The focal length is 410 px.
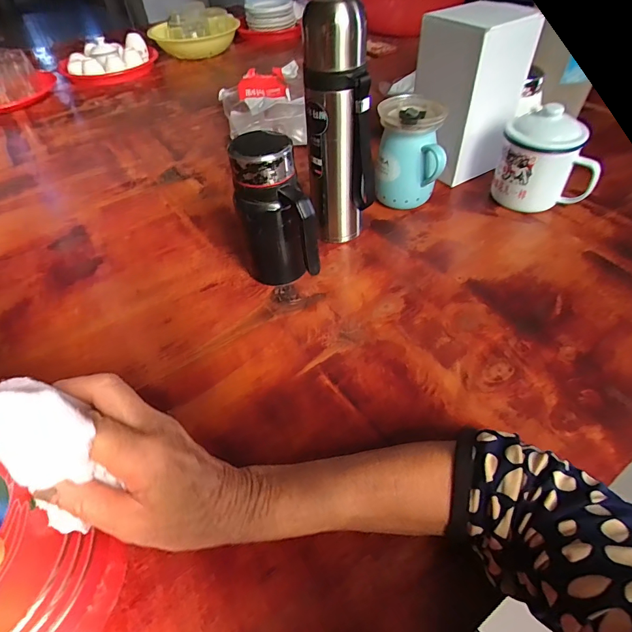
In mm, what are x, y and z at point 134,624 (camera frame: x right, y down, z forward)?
(-121, 206, 271)

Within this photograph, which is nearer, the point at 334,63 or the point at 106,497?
the point at 106,497

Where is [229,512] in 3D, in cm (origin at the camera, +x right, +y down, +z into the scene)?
(-4.9, 11.1, 23.0)

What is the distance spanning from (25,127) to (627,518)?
1.159 metres

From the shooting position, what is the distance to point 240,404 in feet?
1.237

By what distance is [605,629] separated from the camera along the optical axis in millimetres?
186

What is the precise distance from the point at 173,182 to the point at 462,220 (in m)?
0.451

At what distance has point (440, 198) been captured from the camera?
22.63 inches

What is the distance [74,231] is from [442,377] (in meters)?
0.532

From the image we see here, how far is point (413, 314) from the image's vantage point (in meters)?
0.437

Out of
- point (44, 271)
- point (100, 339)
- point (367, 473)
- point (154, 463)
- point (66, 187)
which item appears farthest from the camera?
point (66, 187)

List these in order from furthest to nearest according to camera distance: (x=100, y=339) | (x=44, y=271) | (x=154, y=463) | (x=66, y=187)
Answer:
(x=66, y=187)
(x=44, y=271)
(x=100, y=339)
(x=154, y=463)

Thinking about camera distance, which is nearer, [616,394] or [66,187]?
[616,394]

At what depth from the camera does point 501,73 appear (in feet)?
1.995

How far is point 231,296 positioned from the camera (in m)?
0.470

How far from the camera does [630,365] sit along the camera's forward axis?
0.390 m

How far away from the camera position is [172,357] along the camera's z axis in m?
0.418

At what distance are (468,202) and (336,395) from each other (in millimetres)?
369

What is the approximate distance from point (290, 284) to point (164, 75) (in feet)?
2.907

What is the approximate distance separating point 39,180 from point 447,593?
2.661 ft

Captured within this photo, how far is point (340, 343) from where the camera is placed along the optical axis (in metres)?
0.416

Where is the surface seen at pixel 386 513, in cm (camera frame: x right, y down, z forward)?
(4.4, 12.3, 25.2)

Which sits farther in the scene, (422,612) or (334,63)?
(334,63)
